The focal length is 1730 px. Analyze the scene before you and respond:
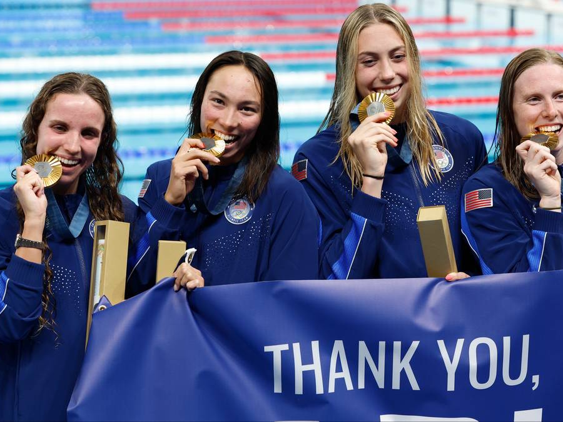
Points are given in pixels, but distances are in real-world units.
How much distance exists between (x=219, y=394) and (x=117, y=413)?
27cm

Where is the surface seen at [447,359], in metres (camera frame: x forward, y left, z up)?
(4.05, -0.39, -0.35)

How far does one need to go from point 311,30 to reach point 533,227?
2226 centimetres

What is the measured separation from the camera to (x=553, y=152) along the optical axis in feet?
15.6

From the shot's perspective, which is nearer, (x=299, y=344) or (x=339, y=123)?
(x=299, y=344)

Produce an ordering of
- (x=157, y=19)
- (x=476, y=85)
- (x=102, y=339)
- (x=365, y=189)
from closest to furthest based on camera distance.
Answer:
(x=102, y=339) → (x=365, y=189) → (x=476, y=85) → (x=157, y=19)

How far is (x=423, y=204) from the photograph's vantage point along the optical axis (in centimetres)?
488

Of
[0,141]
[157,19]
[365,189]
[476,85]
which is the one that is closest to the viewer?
[365,189]

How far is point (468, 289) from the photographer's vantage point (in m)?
4.06

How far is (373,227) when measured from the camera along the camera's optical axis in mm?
4493

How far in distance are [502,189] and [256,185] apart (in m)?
0.66

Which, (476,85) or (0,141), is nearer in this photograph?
(0,141)

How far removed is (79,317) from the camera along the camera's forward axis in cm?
421

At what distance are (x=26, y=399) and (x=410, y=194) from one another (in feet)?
4.40

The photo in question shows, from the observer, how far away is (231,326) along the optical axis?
13.2 ft

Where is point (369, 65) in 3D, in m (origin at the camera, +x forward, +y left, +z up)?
(5.00, -0.25, 0.42)

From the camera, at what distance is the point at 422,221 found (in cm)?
387

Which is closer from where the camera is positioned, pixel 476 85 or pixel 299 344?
pixel 299 344

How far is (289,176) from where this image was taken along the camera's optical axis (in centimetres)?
461

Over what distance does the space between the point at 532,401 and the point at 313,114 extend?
13562mm

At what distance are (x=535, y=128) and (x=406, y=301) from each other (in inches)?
34.9

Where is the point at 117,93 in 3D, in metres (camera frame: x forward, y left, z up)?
(18.52, 1.76, 1.26)

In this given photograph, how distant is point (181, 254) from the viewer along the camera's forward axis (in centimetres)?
399
